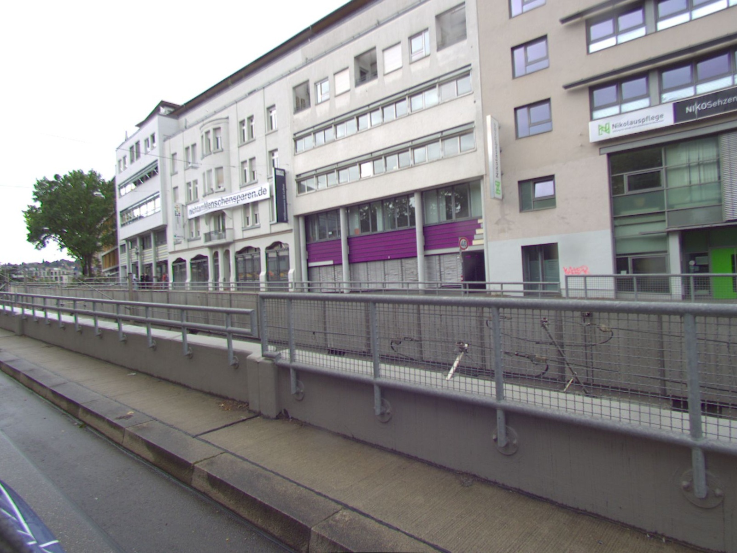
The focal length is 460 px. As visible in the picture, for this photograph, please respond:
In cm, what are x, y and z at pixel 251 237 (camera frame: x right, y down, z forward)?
(-970, -315, 3844)

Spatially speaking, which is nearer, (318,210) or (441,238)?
(441,238)

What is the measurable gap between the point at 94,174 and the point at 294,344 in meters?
71.7

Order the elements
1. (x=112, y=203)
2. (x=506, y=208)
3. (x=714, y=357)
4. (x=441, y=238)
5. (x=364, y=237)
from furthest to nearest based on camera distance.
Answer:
(x=112, y=203), (x=364, y=237), (x=441, y=238), (x=506, y=208), (x=714, y=357)

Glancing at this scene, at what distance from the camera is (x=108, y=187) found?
76367mm

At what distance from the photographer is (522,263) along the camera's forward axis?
907 inches

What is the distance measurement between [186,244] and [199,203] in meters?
4.51

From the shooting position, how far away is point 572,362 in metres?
10.3

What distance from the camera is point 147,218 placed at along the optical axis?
51257mm

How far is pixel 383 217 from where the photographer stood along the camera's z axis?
30.1 metres

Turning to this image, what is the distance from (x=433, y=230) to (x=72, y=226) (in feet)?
211

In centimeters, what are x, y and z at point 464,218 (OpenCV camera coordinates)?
(544, -322, 2601)

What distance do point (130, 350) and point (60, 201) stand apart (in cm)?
7573

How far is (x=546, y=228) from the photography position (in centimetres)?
2217

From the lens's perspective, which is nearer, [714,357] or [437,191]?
[714,357]

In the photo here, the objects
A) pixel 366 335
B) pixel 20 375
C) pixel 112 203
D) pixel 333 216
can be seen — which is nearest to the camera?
pixel 20 375

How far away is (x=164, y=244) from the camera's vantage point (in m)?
51.3

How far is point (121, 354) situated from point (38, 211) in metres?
86.5

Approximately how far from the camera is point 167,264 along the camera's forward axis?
48.7 metres

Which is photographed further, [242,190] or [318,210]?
[242,190]

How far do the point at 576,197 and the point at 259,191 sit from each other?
80.0 ft

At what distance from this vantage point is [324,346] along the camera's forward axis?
1579 cm

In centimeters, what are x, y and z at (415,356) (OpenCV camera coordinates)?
(135, 224, 1322)
